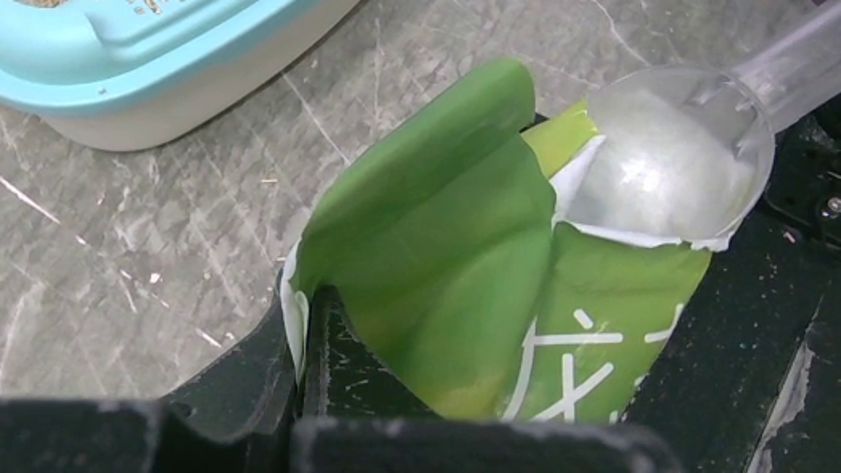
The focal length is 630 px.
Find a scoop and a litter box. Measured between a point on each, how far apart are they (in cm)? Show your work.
Scoop: pixel (681, 169), depth: about 18.9 cm
Litter box: pixel (134, 61), depth: about 32.5 cm
Offset in the image plane: about 22.0 cm
Depth offset = 32.5 - 18.9 = 13.6 cm
Straight-line distance = sqrt(offset in the image plane^2 + depth offset^2) = sqrt(22.0^2 + 13.6^2) = 25.9 cm
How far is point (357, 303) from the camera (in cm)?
14.6
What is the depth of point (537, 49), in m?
0.45
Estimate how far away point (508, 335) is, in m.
0.16
